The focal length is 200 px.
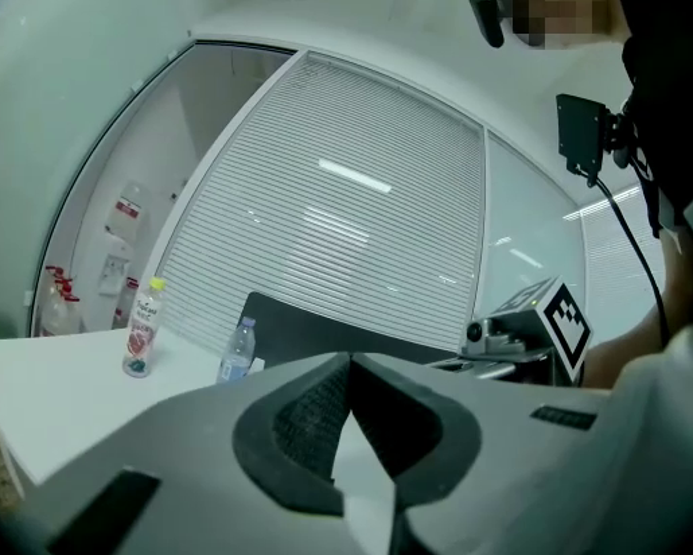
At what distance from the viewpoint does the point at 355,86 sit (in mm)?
829

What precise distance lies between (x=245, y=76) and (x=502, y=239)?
3039mm

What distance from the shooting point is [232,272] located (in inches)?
25.95

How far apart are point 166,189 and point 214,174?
5.178 feet

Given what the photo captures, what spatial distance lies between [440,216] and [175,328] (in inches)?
45.13

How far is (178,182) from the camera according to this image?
1640 millimetres

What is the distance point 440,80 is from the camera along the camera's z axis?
3.098 feet

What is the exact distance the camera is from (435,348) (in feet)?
2.279

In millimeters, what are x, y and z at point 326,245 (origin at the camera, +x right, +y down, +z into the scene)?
(-74, -114, 725)

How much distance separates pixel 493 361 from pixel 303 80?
4.385ft

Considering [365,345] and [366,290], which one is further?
[366,290]

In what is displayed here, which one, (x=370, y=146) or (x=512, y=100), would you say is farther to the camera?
(x=512, y=100)

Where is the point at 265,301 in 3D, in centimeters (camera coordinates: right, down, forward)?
(-25.2, 7.7, 61.4)

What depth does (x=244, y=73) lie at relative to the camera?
151.4 cm

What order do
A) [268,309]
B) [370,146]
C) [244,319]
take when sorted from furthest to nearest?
[370,146], [268,309], [244,319]

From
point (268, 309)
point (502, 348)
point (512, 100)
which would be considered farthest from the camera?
point (512, 100)

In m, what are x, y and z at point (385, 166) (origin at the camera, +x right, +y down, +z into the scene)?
(0.173, -0.487, 0.800)

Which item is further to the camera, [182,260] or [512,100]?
[512,100]

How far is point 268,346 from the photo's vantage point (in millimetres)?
602

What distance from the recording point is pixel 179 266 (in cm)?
62.1

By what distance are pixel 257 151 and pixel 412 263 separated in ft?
2.597

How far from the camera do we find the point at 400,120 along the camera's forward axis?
0.847 meters

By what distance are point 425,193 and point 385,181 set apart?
0.644 feet
